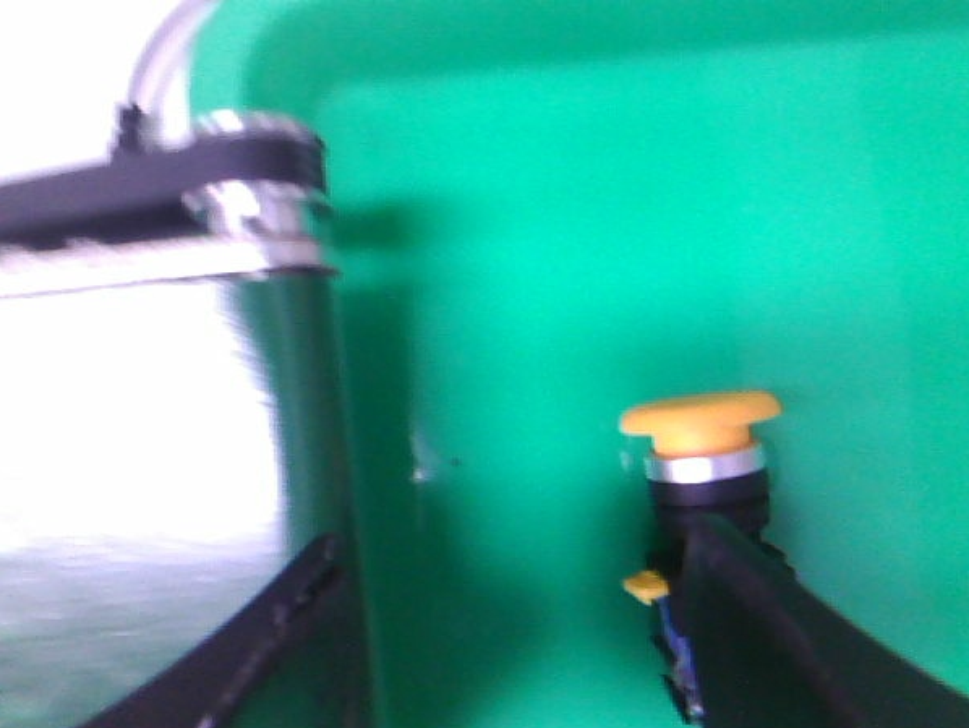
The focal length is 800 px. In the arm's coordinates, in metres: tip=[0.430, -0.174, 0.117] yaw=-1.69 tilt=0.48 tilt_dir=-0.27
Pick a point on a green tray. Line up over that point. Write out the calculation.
Green tray: at (606, 203)
Where the gripper would land: (499, 530)
Error right in the image ≈ 0.032 m
Error up in the image ≈ 0.089 m
Image right, in the arm's axes = (cos(yaw), sin(yaw)) = (cos(-1.69), sin(-1.69)) = (-0.119, -0.993)
Image up, in the arm's axes = (-sin(yaw), cos(yaw)) = (0.993, -0.119)
Move = error right × image right + error up × image up = 0.032 × (-0.119, -0.993) + 0.089 × (0.993, -0.119) = (0.085, -0.042) m
Target = tip + move = (0.430, -0.174) + (0.085, -0.042) = (0.515, -0.216) m
Distance to move = √(0.085² + (-0.042)²) = 0.095 m
Lined up before the move (within 0.02 m)? 0.095 ≥ 0.02, so no
